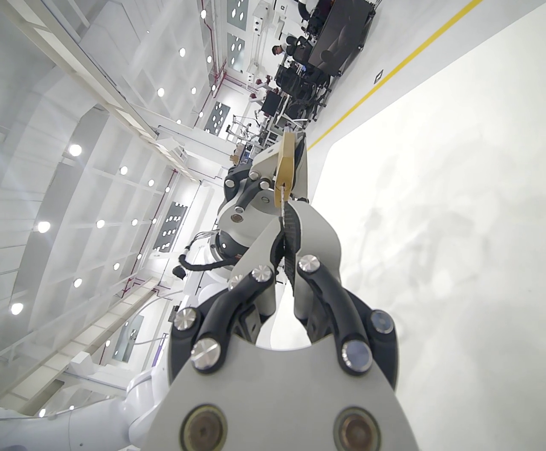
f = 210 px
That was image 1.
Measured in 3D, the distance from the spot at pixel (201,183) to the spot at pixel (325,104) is 4.0 meters.
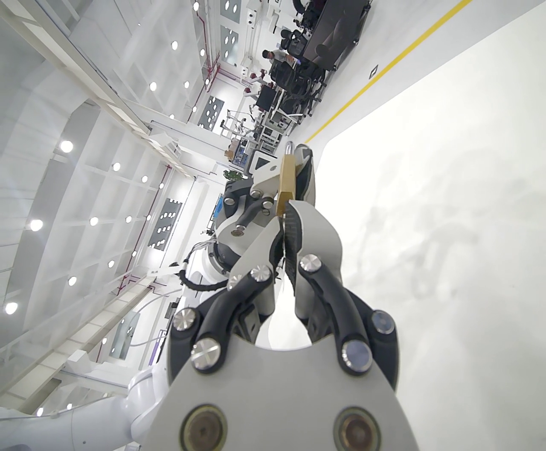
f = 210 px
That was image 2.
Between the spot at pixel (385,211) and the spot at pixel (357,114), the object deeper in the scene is the spot at pixel (357,114).
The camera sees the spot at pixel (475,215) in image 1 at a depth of 0.2 meters.
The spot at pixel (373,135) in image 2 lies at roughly 0.4 meters from the camera.
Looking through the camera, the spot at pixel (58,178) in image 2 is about 2.6 meters away.
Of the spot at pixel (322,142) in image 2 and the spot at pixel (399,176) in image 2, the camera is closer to the spot at pixel (399,176) in image 2.
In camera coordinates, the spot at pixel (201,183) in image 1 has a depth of 6.0 meters.
